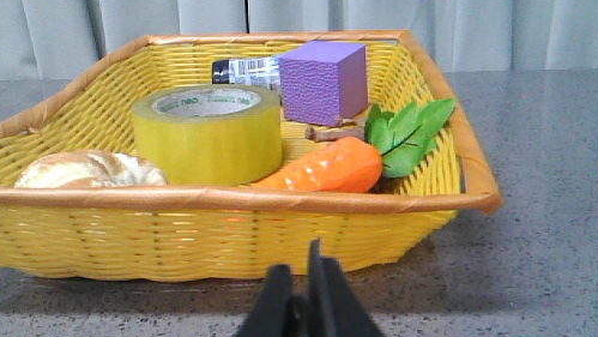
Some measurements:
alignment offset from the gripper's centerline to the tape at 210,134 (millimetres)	61 left / 62 down
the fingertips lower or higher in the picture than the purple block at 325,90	lower
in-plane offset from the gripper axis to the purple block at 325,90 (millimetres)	22 right / 63 down
